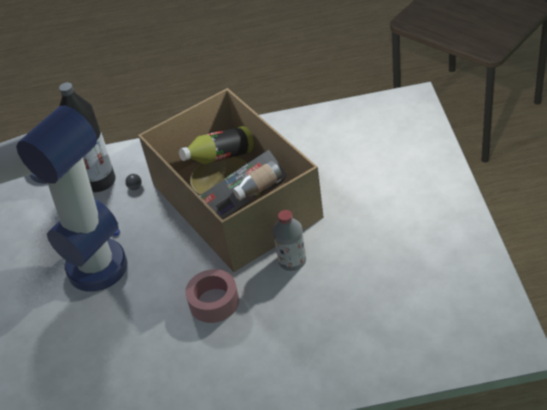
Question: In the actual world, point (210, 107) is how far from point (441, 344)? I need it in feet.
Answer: 2.7 ft.

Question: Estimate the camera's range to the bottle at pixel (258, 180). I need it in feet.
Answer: 6.9 ft.

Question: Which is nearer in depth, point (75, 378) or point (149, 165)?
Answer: Point (75, 378).

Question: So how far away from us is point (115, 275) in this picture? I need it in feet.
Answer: 6.9 ft.

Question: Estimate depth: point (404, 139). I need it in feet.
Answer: 7.7 ft.

